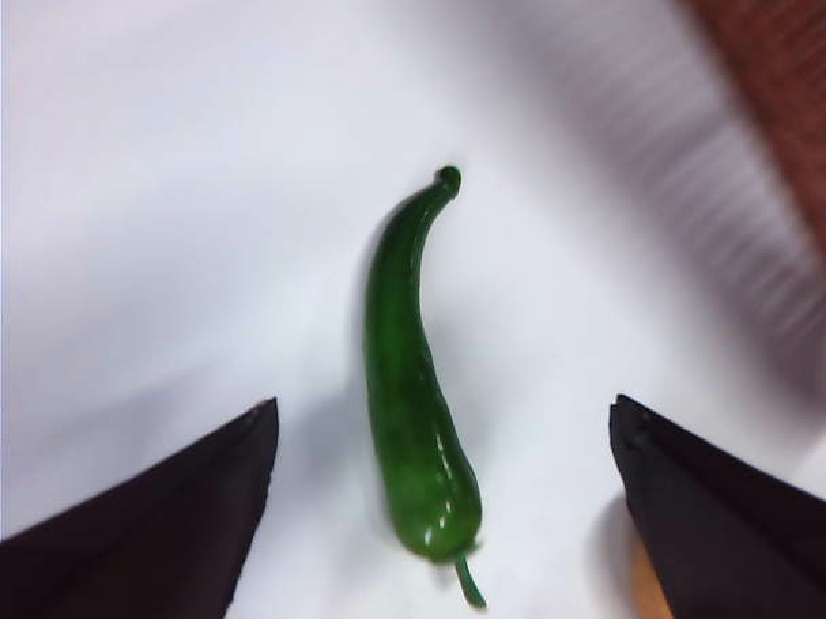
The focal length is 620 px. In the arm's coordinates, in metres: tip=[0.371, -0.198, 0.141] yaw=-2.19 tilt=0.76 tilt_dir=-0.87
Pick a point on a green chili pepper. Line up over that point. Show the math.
Green chili pepper: pixel (408, 403)
Where the gripper would land: (388, 463)
Error right in the image ≈ 0.006 m
Error up in the image ≈ 0.020 m
Image right, in the arm's axes = (cos(yaw), sin(yaw)) = (cos(-2.19), sin(-2.19)) = (-0.580, -0.814)
Image up, in the arm's axes = (-sin(yaw), cos(yaw)) = (0.814, -0.580)
Move = error right * image right + error up * image up = 0.006 * (-0.580, -0.814) + 0.020 * (0.814, -0.580) = (0.013, -0.016) m
Target = tip + move = (0.371, -0.198) + (0.013, -0.016) = (0.384, -0.214) m
Length of the move = sqrt(0.013^2 + (-0.016)^2) = 0.021 m
Lined up before the move (within 0.02 m)? 0.021 >= 0.02, so no
